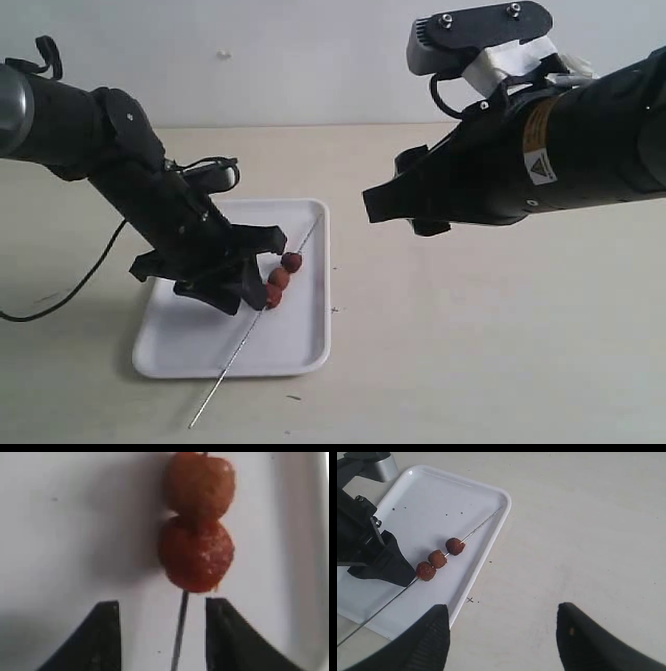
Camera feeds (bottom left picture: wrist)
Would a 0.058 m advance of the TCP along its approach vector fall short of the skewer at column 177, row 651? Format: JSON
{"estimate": false}
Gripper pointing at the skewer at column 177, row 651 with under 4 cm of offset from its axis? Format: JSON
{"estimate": true}
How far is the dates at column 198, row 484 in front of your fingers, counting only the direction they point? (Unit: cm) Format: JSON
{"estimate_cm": 1.6}
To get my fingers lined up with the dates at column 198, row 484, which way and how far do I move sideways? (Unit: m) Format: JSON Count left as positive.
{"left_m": -0.011}
